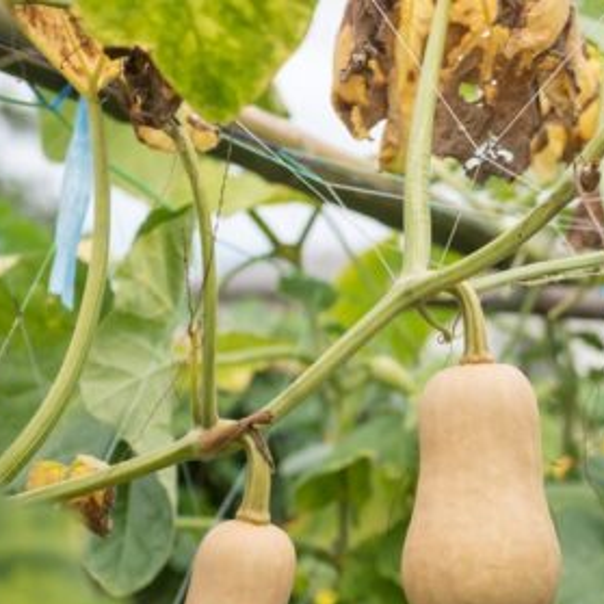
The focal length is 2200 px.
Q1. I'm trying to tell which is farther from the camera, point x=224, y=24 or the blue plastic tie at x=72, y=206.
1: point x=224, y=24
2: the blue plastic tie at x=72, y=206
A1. 2

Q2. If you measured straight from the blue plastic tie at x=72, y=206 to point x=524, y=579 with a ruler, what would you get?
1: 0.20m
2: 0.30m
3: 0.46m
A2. 3

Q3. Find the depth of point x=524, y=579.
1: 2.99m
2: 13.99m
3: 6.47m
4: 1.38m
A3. 4

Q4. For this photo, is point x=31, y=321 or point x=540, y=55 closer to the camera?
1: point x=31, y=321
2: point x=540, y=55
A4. 2

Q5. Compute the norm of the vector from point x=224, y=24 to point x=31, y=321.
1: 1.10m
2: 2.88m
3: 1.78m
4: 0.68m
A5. 4

